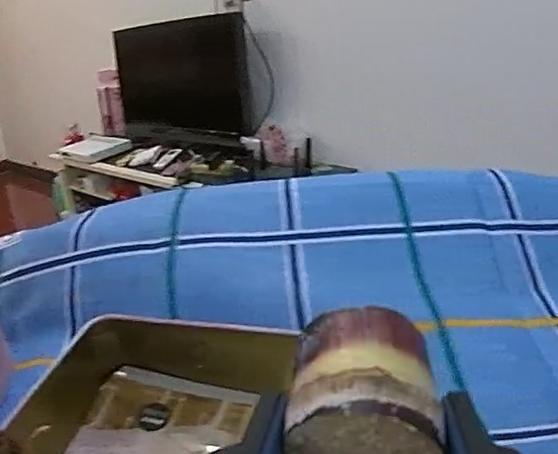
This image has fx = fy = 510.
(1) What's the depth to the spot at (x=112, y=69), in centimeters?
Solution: approx. 221.8 cm
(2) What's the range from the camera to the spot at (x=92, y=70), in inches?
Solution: approx. 98.1 in
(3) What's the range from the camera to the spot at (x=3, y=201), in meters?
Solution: approx. 3.181 m
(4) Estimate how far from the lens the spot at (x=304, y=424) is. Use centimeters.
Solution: approx. 9.6 cm
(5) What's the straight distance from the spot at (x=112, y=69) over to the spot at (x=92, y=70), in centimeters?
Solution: approx. 36.4 cm
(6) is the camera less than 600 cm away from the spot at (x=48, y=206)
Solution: yes
